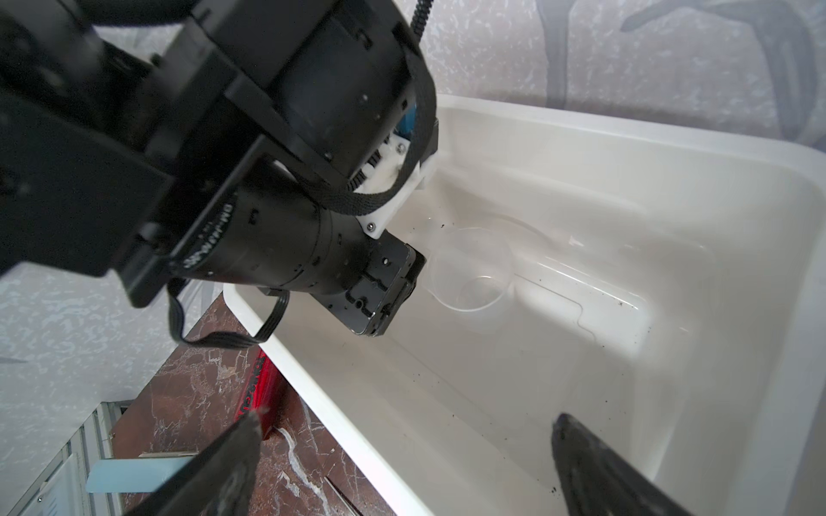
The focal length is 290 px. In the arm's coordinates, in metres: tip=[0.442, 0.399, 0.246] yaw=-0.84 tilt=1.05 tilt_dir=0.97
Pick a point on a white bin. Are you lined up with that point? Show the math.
White bin: pixel (664, 330)
Where the gripper would land if lowered straight down: (490, 435)
Offset right in the picture ≈ 0.164 m
Offset up in the picture ≈ 0.073 m
Picture right, in the arm's axes = (cos(yaw), sin(yaw)) = (cos(-0.84), sin(-0.84)) = (0.667, -0.745)
Picture up, in the arm's axes = (-sin(yaw), cos(yaw)) = (0.745, 0.667)
Move = offset right × picture right + offset up × picture up = 0.164 × (0.667, -0.745) + 0.073 × (0.745, 0.667) = (0.164, -0.073) m
Goal = tip + move = (0.442, 0.399) + (0.164, -0.073) = (0.606, 0.326) m
Length of the move = √(0.164² + (-0.073)²) = 0.180 m
Lined up (within 0.02 m)? 0.180 ≥ 0.02, so no
